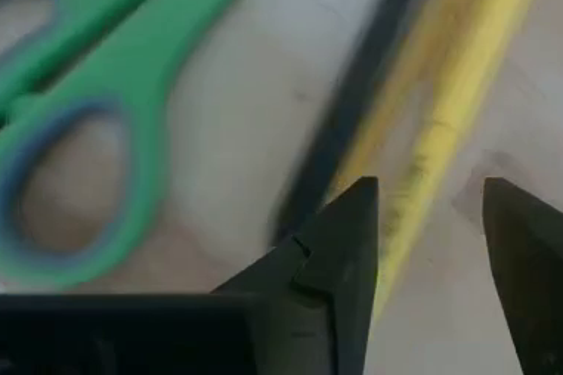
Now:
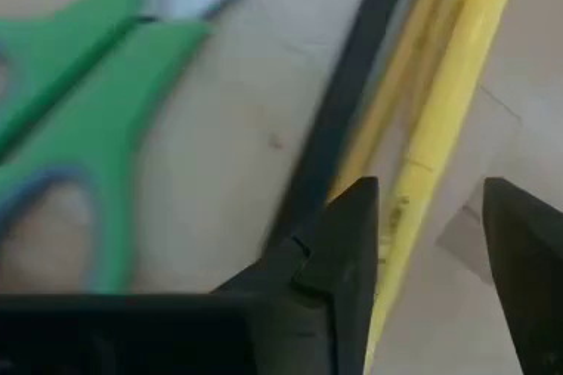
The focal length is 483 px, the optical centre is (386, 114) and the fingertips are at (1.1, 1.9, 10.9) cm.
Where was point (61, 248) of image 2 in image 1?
[94, 177]
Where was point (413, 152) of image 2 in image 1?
[433, 113]
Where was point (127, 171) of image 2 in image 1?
[161, 110]
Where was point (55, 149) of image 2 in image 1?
[90, 85]
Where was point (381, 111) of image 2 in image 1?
[406, 71]
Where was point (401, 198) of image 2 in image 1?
[419, 155]
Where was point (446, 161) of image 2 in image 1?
[466, 124]
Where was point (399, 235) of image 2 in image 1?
[417, 190]
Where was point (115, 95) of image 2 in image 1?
[154, 34]
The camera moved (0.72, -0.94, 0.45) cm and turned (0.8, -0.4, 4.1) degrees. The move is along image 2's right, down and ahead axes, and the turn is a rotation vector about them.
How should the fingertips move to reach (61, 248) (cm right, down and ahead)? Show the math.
Same point in image 1: (94, 177)
Lens distortion: small
Without the rotation = (94, 177) rotated by (-0.8, 0.4, -4.1) degrees = (103, 204)
Parallax in y = 204 − 248 = -44 px
Pixels from centre = 204 − 114 = 90 px
Depth = (focal length × move down − pixels from centre × move ahead) / parallax = (483 × (-0.94) − 90 × 0.45) / (-44) = (-454.02 − 40.5) / (-44) = -494.52 / (-44) = 11.2 cm
Right of the camera = (x − centre x) × depth / focal length = (61 − 386) × 11.2 / 483 = -7.5 cm
Down from the camera = (y − centre y) × depth / focal length = (248 − 114) × 11.2 / 483 = 3.1 cm
From the fingertips = (right, down, depth) − fingertips = (-7.5, 3.1, 11.2) − (1.1, 1.9, 10.9) = (-8.6, 1.2, 0.3) cm
Between the fingers? no
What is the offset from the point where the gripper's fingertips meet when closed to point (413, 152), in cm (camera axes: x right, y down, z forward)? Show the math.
Same point in image 1: (433, 113)
Lens distortion: small
Without the rotation = (433, 113) rotated by (-0.8, 0.4, -4.1) degrees = (436, 116)
Parallax in y = 116 − 152 = -36 px
Pixels from centre = 116 − 114 = 2 px
Depth = (focal length × move down − pixels from centre × move ahead) / parallax = (483 × (-0.94) − 2 × 0.45) / (-36) = (-454.02 − 0.9) / (-36) = -454.92 / (-36) = 12.6 cm
Right of the camera = (x − centre x) × depth / focal length = (413 − 386) × 12.6 / 483 = 0.7 cm
Down from the camera = (y − centre y) × depth / focal length = (152 − 114) × 12.6 / 483 = 1.0 cm
From the fingertips = (right, down, depth) − fingertips = (0.7, 1.0, 12.6) − (1.1, 1.9, 10.9) = (-0.4, -0.9, 1.7) cm
Between the fingers? no
